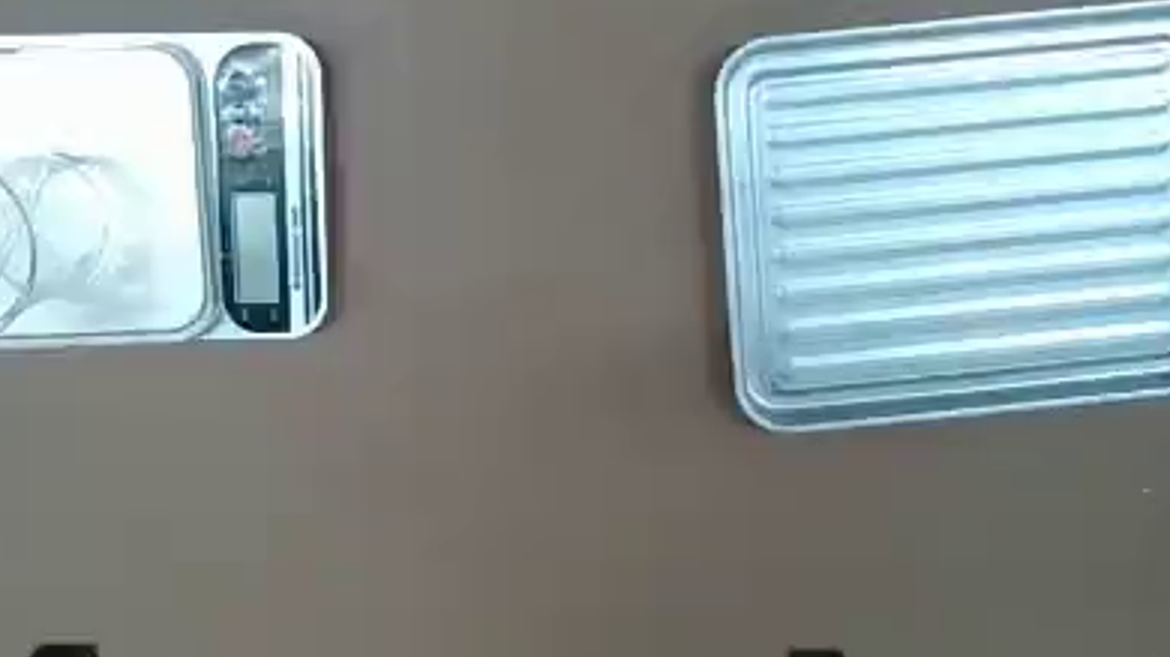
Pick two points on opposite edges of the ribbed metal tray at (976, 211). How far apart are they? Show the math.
True span ≈ 19.8 cm
Edge pixels: (967, 18), (1000, 410)
Span in the image = √((1000 − 967)² + (410 − 18)²) = 393 px
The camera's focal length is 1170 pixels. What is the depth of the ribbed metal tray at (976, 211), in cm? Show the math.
Distance from the camera = focal length × true span ÷ span in the image = 1170 × 19.8 ÷ 393 = 58.9 cm
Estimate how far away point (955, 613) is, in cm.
62.0
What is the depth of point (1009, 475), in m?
0.61
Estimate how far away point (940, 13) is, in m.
0.57
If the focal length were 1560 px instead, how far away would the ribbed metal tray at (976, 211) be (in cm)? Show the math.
Distance from the camera = focal length × true span ÷ span in the image = 1560 × 19.8 ÷ 393 = 78.6 cm
